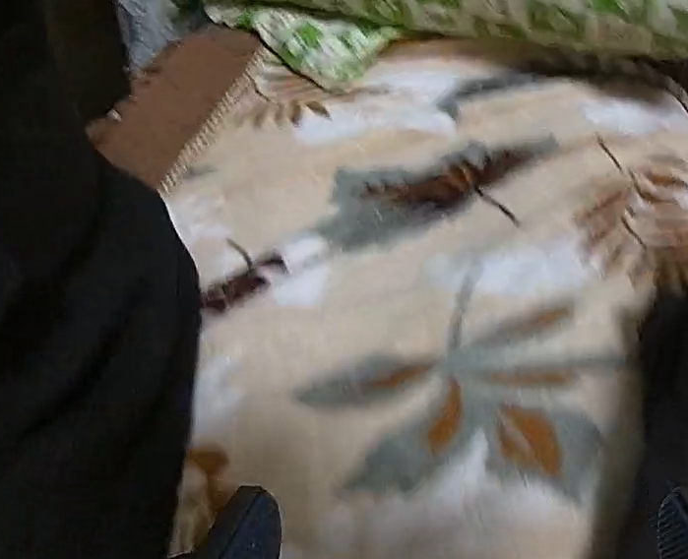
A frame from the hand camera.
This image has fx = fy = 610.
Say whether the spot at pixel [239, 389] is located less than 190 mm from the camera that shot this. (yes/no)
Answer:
no
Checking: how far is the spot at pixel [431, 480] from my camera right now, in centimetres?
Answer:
26.3 cm
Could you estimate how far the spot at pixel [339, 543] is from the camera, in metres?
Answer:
0.245 m
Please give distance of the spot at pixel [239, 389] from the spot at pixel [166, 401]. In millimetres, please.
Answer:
44 mm
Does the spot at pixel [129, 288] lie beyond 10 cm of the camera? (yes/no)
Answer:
yes
